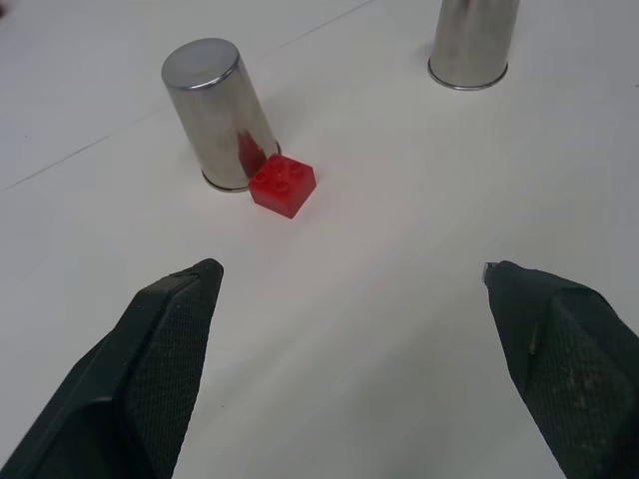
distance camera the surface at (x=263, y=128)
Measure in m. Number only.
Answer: 0.251
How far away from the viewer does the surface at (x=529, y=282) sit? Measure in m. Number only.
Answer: 0.080
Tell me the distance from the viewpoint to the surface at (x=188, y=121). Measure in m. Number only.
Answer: 0.231
